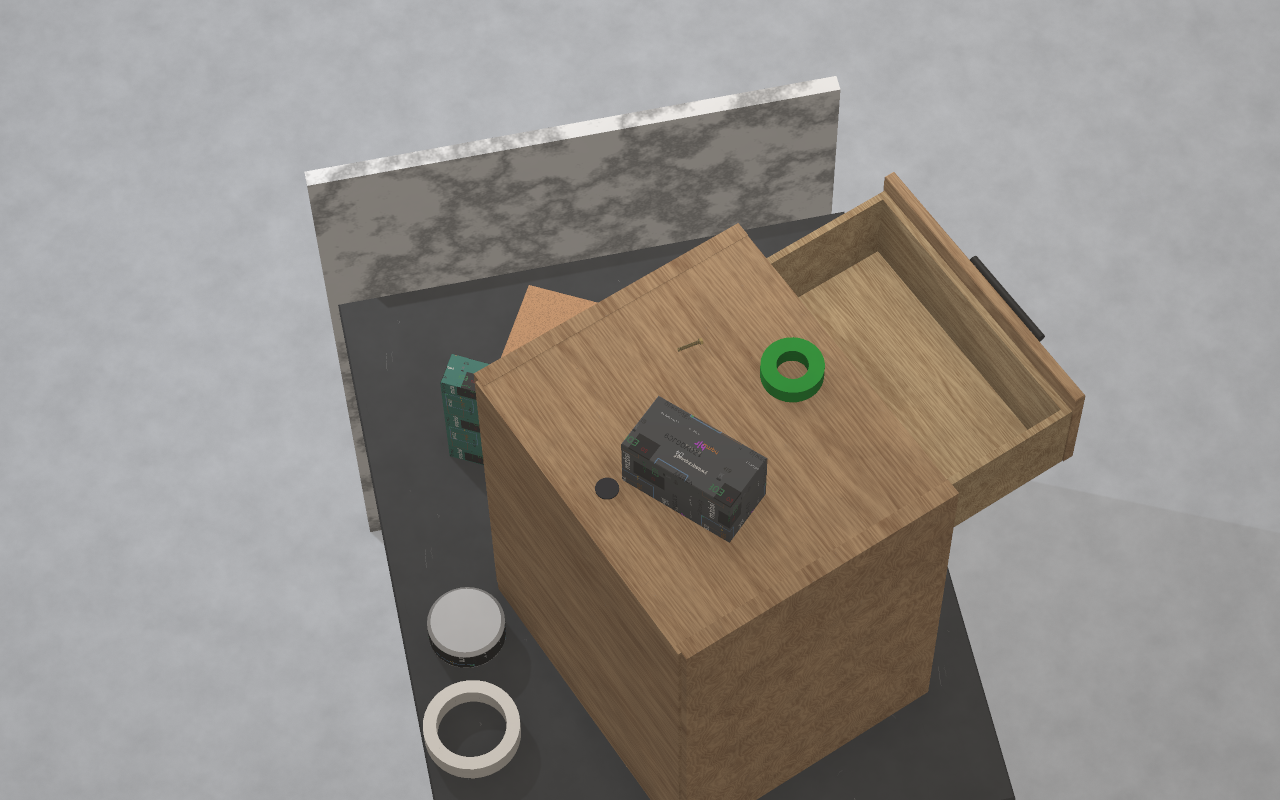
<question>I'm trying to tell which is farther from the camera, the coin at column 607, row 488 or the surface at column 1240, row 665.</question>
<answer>surface at column 1240, row 665</answer>
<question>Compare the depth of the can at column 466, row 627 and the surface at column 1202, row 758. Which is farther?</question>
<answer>surface at column 1202, row 758</answer>
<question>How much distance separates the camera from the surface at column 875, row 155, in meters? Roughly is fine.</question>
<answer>4.7</answer>
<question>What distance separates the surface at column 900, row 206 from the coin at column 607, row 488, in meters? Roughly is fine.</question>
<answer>0.5</answer>
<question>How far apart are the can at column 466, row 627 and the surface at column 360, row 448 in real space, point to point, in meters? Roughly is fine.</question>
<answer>0.8</answer>
